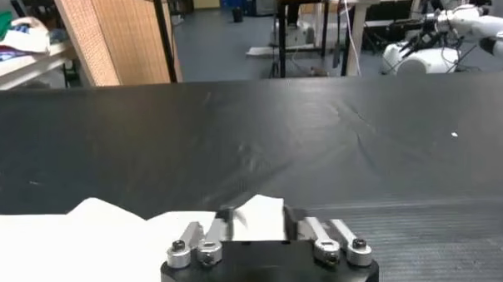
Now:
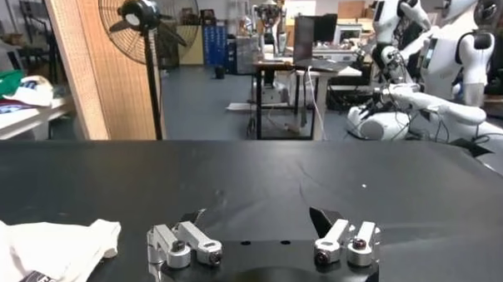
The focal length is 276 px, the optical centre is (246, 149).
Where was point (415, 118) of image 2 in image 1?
[468, 53]
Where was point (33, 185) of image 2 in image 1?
[9, 145]
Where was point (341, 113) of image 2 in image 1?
[375, 53]
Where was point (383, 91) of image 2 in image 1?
[438, 17]
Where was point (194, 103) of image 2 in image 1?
[212, 50]
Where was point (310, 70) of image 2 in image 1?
out of view
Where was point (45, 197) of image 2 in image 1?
[19, 160]
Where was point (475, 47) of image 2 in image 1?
out of view
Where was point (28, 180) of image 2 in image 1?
[4, 138]
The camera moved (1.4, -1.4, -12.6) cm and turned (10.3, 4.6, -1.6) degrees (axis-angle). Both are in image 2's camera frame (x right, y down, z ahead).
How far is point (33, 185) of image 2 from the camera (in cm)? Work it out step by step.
Match in image 1: (9, 145)
Lens distortion: small
Without the rotation = (9, 145) rotated by (-10.3, -4.6, 1.6) degrees = (-36, 189)
Parallax in x = -36 - 33 = -69 px
Pixels from centre = -36 - 246 = -282 px
Depth = (focal length * move right - pixels from centre * move ahead) / parallax = (276 * 1.4 - (-282) * (-12.6)) / (-69) = (386.4 - 3553.2) / (-69) = -3166.8 / (-69) = 45.9 cm
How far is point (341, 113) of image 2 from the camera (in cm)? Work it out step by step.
Match in image 1: (375, 53)
Lens distortion: small
Without the rotation = (375, 53) rotated by (-10.3, -4.6, 1.6) degrees = (346, 111)
Parallax in x = 346 - 341 = 5 px, too small to triangulate
Estimated depth: about 344.7 cm
